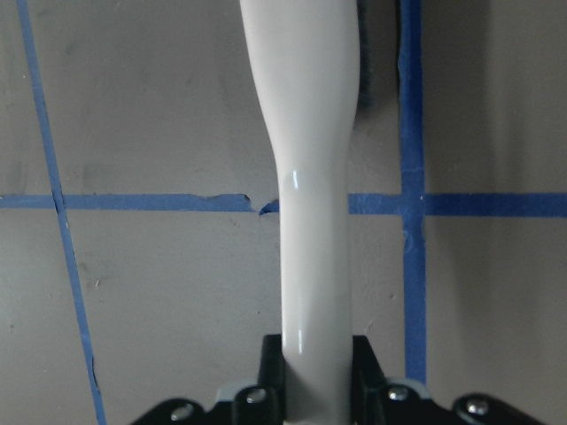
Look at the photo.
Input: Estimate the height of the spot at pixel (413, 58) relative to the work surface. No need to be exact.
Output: 0cm.
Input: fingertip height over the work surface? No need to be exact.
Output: 5cm.
